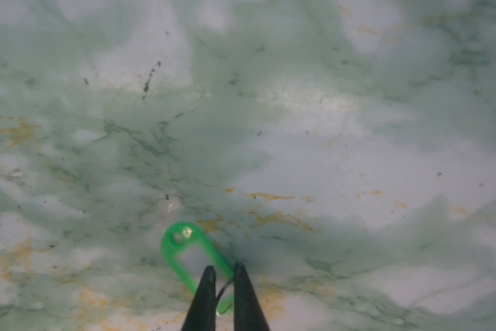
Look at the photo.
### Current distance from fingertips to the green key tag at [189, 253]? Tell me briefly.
Measured from the fingertips, the green key tag at [189, 253] is 1.8cm away.

